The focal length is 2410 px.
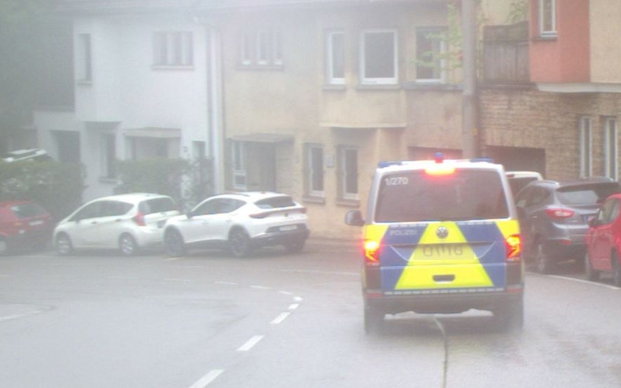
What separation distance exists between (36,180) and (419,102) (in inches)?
576

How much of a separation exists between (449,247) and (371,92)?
32.1 m

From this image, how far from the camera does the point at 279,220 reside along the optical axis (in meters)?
57.0

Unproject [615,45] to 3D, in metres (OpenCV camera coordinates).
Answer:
(6.29, -3.04, 49.61)

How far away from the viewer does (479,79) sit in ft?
188

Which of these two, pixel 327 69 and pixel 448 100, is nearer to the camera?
pixel 448 100

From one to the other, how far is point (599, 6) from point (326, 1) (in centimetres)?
1131

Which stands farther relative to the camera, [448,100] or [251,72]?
[251,72]

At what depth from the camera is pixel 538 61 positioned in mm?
54443

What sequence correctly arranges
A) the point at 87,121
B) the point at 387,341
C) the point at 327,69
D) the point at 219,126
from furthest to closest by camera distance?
the point at 87,121, the point at 219,126, the point at 327,69, the point at 387,341

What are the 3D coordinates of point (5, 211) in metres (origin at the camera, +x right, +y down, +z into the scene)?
(-8.20, 0.48, 65.21)

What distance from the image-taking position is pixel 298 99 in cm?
6267

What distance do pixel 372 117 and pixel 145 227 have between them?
6.82m

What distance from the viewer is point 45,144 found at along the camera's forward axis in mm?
77766

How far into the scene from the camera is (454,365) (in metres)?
22.3

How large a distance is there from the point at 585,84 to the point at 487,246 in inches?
950

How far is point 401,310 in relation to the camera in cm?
2665

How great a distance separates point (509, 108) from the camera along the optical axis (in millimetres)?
55109

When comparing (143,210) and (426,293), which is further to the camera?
(143,210)

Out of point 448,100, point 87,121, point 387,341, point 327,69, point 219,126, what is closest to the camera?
point 387,341

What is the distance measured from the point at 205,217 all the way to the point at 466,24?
790cm

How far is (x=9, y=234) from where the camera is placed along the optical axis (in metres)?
64.7

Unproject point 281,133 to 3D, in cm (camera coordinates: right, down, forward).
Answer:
(-74, -156, 6259)
